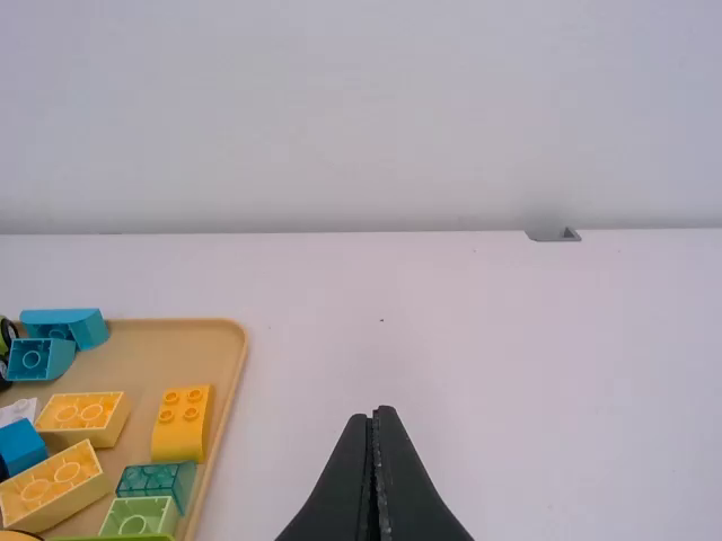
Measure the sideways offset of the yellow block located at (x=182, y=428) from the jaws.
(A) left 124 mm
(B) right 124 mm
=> (A)
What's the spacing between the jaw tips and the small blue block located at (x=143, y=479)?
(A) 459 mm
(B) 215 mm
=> (B)
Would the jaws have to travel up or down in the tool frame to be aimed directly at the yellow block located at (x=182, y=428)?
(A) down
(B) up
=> (A)
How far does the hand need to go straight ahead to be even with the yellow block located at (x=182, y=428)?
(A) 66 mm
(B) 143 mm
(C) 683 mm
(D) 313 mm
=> (B)
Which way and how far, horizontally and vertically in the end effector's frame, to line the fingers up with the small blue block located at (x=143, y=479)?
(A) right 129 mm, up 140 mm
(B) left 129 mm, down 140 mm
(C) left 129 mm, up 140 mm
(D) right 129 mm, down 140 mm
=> (B)
